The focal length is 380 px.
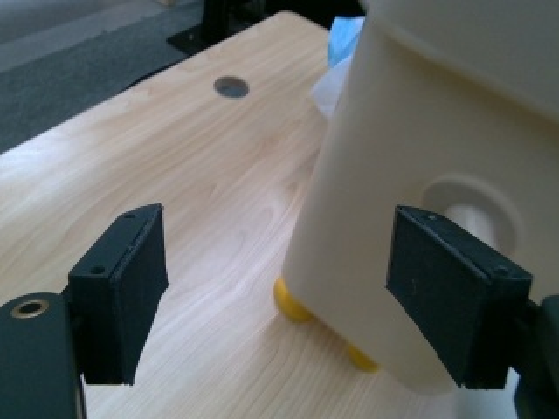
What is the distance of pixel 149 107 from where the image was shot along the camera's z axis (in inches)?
18.17

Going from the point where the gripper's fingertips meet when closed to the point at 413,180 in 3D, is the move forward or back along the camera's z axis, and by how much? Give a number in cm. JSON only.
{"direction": "forward", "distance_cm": 3.4}

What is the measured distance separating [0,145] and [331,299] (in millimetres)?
1352

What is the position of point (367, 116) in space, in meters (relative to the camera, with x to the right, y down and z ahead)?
(0.033, -0.035, 0.146)

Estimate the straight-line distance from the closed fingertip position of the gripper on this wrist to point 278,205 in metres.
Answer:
0.298

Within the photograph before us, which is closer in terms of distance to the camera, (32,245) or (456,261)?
(456,261)

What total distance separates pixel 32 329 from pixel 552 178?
0.451 ft

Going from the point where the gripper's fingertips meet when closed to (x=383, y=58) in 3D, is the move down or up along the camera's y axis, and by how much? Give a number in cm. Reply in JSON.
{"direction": "up", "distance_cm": 5.8}

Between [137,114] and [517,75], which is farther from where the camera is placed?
[137,114]

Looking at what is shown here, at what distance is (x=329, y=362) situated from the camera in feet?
1.056

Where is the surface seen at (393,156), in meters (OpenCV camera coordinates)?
(0.043, -0.020, 0.147)

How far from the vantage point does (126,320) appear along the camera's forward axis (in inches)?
2.81

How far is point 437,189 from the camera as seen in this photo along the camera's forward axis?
5.54 inches

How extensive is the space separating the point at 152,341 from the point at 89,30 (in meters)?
1.778

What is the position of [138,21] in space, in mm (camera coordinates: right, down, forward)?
(-670, -895, 1742)

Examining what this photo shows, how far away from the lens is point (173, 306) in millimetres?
320

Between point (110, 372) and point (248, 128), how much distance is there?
42.7cm

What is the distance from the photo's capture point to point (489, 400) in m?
0.334

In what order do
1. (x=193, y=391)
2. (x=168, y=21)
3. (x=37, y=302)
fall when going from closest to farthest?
(x=37, y=302), (x=193, y=391), (x=168, y=21)

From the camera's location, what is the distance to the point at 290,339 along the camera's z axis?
326mm

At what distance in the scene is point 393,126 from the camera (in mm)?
140

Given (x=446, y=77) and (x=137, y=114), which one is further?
(x=137, y=114)

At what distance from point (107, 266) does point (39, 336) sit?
0.054 feet

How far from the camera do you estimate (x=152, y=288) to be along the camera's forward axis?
87mm

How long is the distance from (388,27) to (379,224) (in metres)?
0.084

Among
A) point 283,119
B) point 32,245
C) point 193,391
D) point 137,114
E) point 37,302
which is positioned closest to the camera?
point 37,302

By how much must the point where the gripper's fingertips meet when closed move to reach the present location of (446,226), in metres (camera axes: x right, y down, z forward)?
(0.040, -0.004, -0.022)
